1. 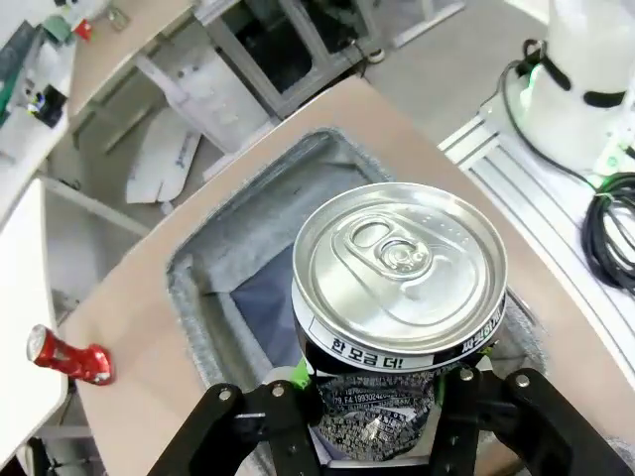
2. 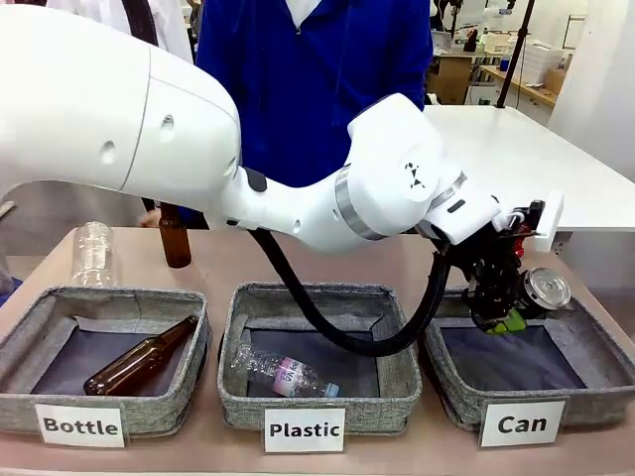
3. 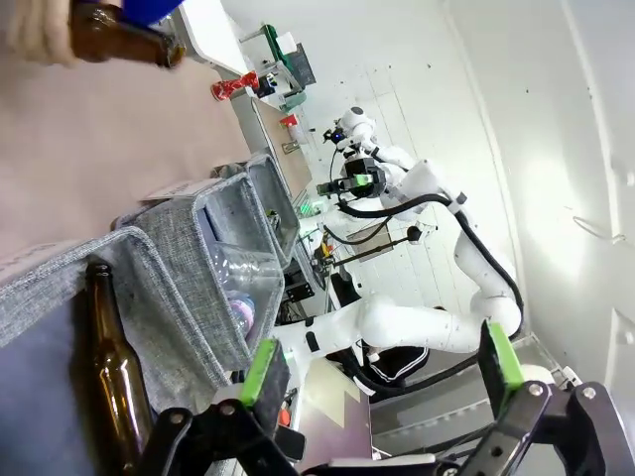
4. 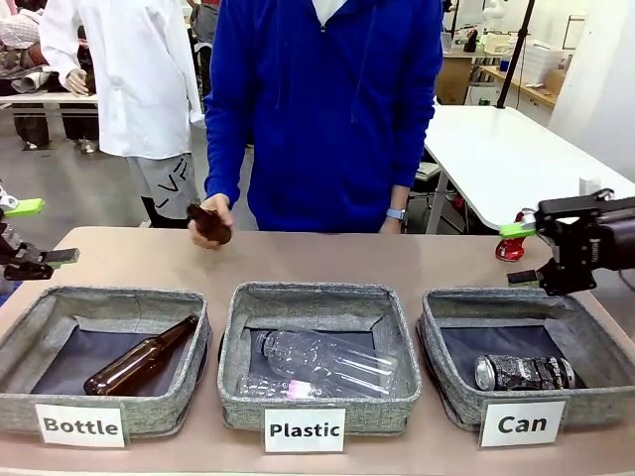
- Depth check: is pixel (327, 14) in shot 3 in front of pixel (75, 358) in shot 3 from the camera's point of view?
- no
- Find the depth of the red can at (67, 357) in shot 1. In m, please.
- around 0.355 m
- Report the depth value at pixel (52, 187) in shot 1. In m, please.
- around 1.114 m
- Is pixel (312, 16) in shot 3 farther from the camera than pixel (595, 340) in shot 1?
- yes
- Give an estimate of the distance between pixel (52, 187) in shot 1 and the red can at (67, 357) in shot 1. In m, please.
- around 1.103 m
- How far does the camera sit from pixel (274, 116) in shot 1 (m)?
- around 1.497 m
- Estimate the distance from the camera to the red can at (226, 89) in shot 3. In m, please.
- around 0.871 m
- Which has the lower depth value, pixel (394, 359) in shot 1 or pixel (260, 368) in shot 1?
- pixel (394, 359) in shot 1
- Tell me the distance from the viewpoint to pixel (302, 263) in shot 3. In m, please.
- around 2.052 m
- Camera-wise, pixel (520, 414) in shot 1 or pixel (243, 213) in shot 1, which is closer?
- pixel (520, 414) in shot 1
